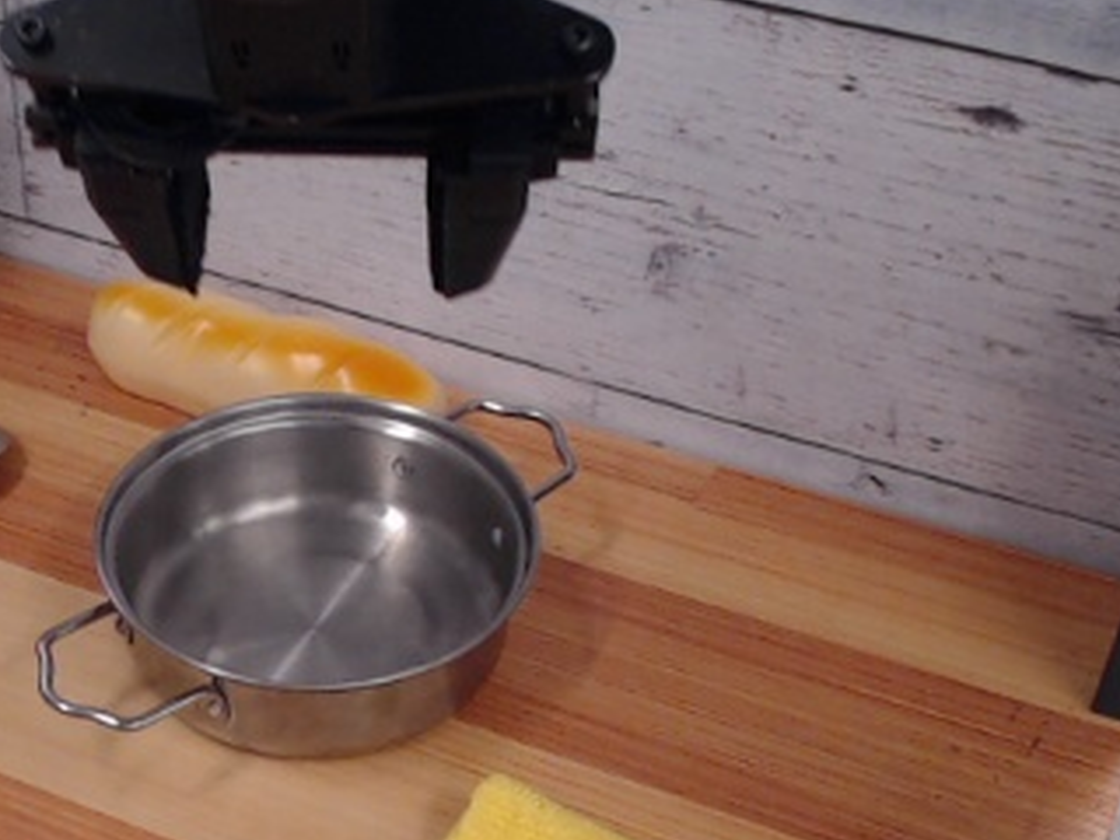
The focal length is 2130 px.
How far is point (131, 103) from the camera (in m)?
0.36
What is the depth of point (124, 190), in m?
0.38
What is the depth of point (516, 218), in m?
0.38
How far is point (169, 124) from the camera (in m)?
0.37
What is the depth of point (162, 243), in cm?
39.5
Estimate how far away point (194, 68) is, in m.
0.35
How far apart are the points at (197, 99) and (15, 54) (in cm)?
3.2
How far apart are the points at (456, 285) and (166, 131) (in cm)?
6.7
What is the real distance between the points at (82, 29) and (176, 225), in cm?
4.5
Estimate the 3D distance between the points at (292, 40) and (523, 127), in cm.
4.9
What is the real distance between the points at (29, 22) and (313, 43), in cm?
5.5
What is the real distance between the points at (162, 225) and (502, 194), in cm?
6.3
